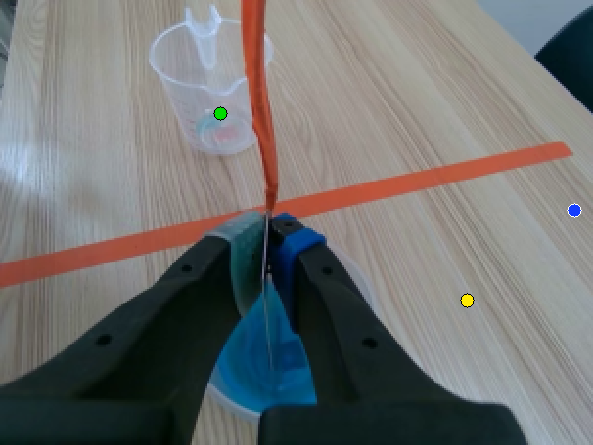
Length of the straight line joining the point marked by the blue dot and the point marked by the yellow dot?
about 14.7 cm
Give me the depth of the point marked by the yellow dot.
about 27.4 cm
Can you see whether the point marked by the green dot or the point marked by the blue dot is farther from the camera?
the point marked by the blue dot
